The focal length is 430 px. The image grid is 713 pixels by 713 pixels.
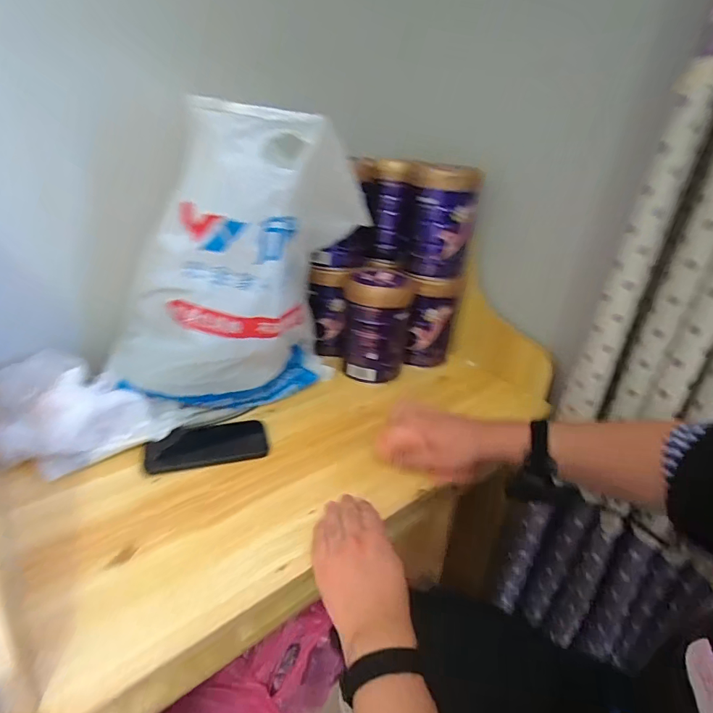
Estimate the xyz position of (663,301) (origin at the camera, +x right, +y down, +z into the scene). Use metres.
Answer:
(0.384, -0.069, 0.534)

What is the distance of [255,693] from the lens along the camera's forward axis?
838 mm

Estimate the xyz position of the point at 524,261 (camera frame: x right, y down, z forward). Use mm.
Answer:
(307, -174, 778)

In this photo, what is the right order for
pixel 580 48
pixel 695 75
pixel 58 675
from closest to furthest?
pixel 58 675 → pixel 580 48 → pixel 695 75

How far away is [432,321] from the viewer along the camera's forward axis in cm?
85.3

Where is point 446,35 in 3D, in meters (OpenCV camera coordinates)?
(0.072, -0.256, 0.341)

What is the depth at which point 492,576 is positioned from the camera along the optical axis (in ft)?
3.113

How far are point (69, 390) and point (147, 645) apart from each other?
0.335 metres

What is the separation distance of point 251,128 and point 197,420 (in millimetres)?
415

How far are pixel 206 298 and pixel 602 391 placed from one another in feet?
1.903

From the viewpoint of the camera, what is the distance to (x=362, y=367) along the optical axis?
0.807 meters

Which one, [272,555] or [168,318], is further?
[168,318]

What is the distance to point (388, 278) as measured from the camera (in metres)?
0.807

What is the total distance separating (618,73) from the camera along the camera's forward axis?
0.487 metres

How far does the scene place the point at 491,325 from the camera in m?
0.882

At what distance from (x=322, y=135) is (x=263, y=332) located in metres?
0.266

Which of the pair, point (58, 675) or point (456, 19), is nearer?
point (456, 19)

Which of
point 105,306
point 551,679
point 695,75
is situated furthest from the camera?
point 105,306

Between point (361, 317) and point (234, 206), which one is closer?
point (234, 206)

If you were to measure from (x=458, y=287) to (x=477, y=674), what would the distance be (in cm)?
62.1

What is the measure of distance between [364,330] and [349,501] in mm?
330

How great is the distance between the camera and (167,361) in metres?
0.592

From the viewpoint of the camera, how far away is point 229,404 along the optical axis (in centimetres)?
68.9
